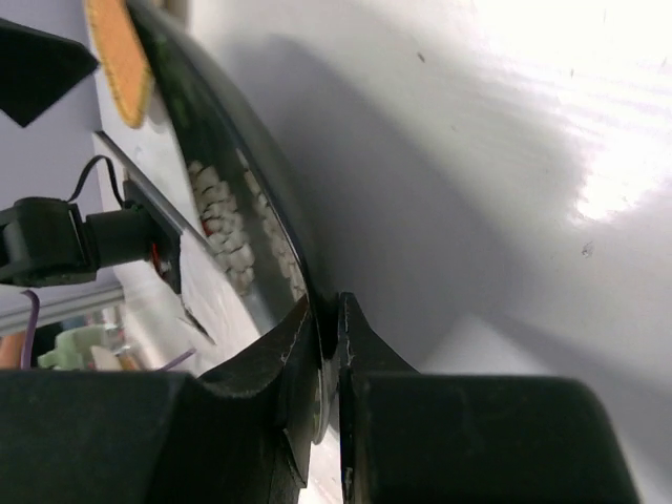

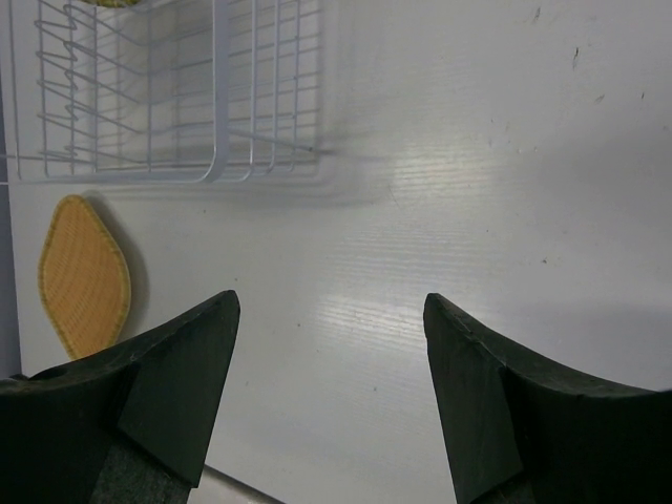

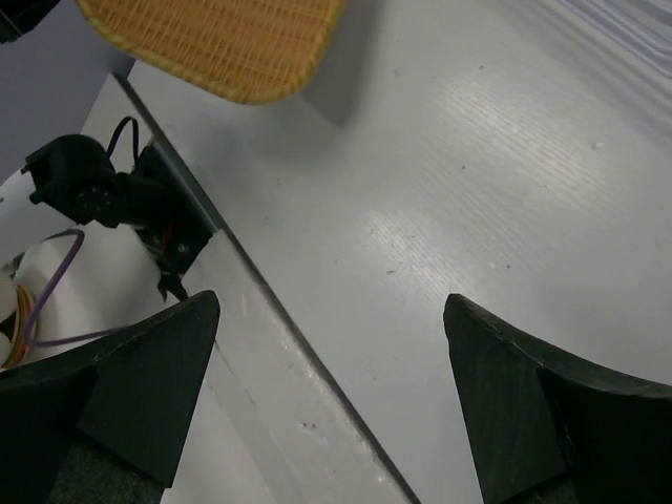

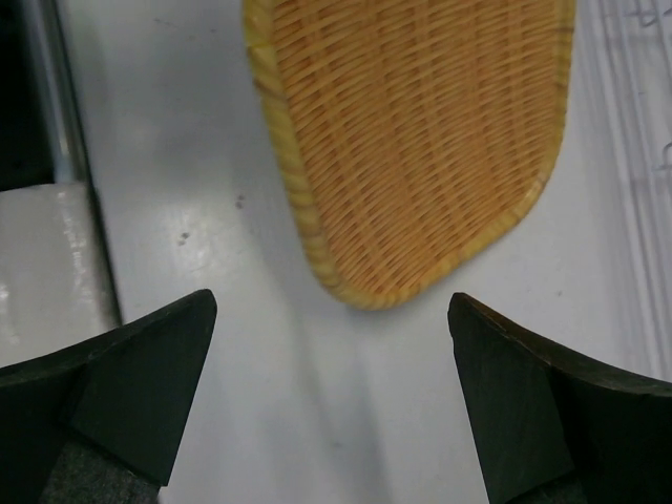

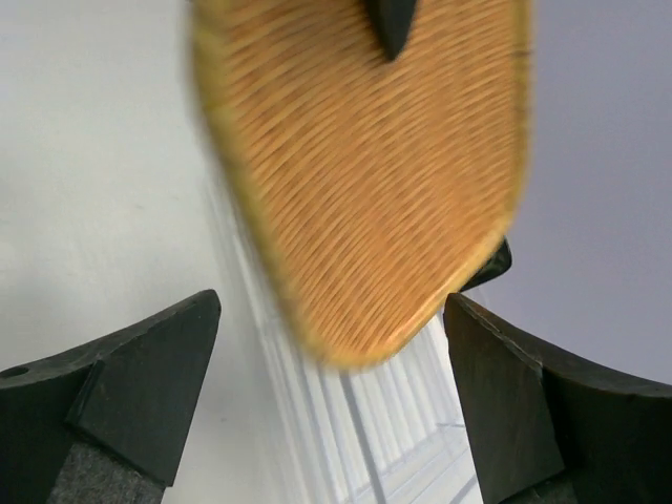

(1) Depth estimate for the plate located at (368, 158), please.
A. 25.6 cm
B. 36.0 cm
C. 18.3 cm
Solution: C
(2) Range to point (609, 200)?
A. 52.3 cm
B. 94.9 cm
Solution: A
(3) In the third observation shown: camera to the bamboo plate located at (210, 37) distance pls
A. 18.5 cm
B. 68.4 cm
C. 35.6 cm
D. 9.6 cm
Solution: C
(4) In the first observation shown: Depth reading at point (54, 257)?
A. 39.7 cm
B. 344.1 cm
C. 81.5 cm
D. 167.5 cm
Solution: A
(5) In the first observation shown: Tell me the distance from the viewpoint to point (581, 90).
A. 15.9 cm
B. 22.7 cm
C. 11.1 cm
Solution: C
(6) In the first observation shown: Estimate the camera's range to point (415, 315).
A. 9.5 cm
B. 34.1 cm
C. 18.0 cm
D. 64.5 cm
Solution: C
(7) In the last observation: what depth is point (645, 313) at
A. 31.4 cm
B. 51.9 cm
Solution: B
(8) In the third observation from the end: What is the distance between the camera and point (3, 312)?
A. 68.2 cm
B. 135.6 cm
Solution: A
